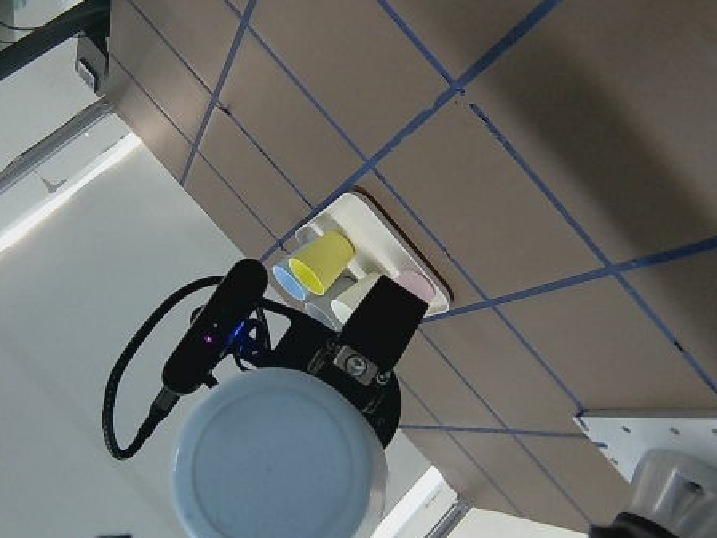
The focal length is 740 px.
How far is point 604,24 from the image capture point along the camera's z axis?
22.37 inches

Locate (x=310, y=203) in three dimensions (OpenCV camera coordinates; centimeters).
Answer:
(-7.6, -10.3, 116.7)

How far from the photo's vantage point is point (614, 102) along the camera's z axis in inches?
24.13

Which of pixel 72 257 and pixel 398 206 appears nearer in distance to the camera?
pixel 398 206

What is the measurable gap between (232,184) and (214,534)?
1.20 metres

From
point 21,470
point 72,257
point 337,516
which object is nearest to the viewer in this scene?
point 337,516

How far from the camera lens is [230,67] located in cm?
104.7

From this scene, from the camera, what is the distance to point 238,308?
0.41m

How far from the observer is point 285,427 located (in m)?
0.20

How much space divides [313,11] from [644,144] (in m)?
0.38

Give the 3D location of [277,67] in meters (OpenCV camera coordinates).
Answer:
(-0.105, -0.259, 0.954)

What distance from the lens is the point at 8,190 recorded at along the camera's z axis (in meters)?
1.50

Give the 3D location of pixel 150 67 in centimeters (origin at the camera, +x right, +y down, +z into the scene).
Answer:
(-35.6, -34.6, 125.7)

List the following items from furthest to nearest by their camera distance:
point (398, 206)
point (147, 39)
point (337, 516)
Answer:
point (147, 39), point (398, 206), point (337, 516)

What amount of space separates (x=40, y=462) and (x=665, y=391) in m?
2.19

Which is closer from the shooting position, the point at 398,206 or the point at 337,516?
the point at 337,516

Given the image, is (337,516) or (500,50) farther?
(500,50)

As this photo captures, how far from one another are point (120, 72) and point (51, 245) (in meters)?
1.38

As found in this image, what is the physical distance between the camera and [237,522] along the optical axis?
19.6cm

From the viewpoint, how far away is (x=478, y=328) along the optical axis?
1.05 m

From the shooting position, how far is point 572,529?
1309 mm

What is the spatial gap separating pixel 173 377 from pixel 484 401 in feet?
2.87

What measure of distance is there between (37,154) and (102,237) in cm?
116.2
